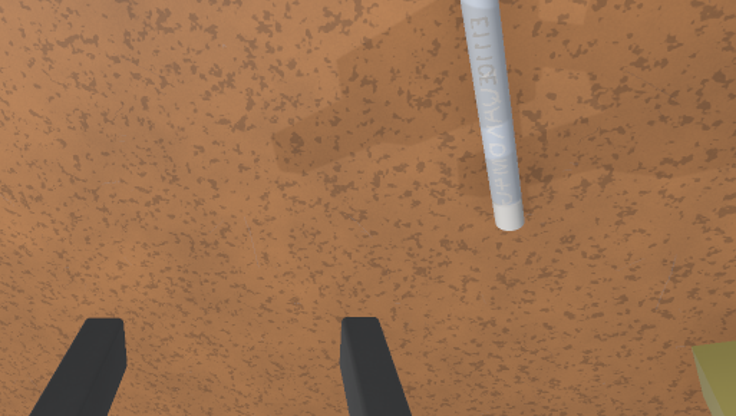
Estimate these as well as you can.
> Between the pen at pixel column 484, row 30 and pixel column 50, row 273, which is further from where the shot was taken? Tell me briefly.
Pixel column 50, row 273 is further.
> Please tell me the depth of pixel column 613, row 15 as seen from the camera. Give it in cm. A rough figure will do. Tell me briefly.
18 centimeters or so.
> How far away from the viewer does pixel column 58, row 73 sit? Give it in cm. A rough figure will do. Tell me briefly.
It's about 20 centimeters away.
